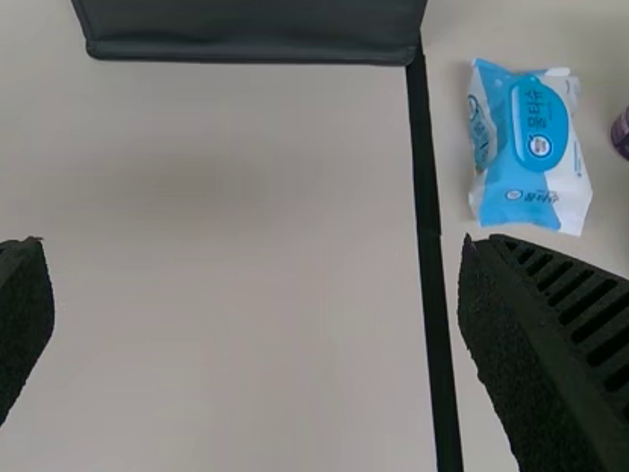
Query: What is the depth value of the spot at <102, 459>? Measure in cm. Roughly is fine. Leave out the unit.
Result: 40
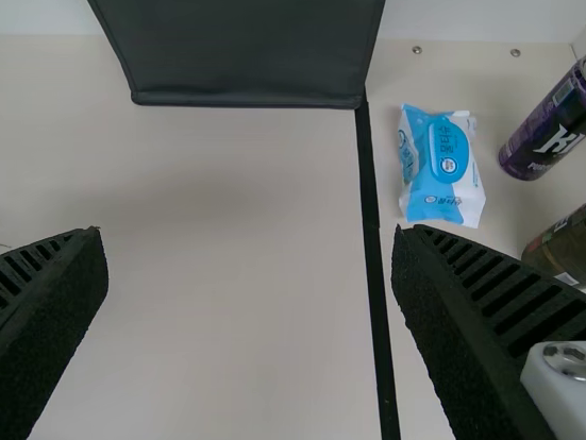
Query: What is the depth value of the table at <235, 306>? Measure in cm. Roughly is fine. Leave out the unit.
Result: 43
